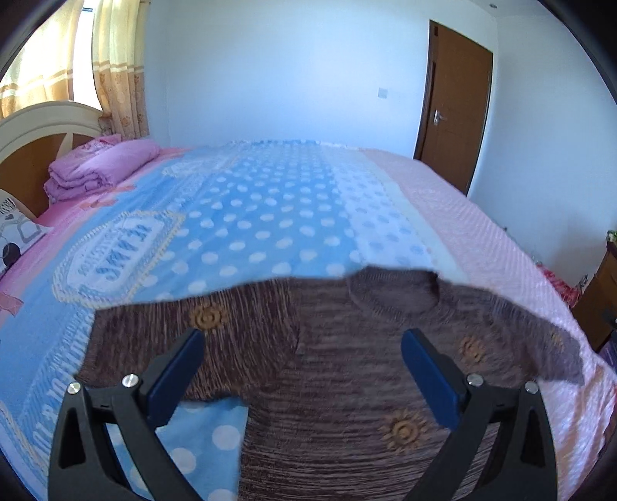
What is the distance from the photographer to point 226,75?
5.013ft

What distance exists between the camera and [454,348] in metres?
0.26

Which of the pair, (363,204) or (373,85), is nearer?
(363,204)

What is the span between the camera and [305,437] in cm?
18.0

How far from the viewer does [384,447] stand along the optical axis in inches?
6.62

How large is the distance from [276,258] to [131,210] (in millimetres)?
469

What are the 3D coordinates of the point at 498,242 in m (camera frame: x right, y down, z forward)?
(0.573, -0.061, 0.508)

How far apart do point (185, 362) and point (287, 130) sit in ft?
7.23

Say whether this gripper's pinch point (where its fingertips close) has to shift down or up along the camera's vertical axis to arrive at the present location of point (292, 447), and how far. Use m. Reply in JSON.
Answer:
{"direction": "down", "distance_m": 0.138}

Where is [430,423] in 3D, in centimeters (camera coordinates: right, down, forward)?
(13.9, 17.4, 18.2)

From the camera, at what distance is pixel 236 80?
61.79 inches

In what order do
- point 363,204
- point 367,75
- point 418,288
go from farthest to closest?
point 367,75 → point 363,204 → point 418,288

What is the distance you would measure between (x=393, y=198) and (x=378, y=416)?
0.59m

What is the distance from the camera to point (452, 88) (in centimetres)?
149.0

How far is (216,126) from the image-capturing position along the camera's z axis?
71.78 inches

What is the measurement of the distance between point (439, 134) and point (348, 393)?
2.54 m

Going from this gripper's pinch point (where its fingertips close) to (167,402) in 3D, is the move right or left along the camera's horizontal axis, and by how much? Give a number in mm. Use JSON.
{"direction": "left", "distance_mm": 49}

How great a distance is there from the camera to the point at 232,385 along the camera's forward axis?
0.716ft

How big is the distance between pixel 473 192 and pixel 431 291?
2806 mm

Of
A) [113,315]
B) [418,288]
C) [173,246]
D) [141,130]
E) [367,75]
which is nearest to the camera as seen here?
[113,315]

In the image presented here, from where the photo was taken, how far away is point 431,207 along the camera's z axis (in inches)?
24.27

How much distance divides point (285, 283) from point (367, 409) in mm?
203

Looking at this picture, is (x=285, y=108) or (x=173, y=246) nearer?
(x=173, y=246)

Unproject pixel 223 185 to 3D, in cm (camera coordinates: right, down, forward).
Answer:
(-23.0, -22.8, 64.1)

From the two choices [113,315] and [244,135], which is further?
[244,135]

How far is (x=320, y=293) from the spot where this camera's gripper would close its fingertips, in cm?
19.6

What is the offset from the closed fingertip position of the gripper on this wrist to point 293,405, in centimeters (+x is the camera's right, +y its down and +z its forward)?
(-0.8, 10.9, 7.7)
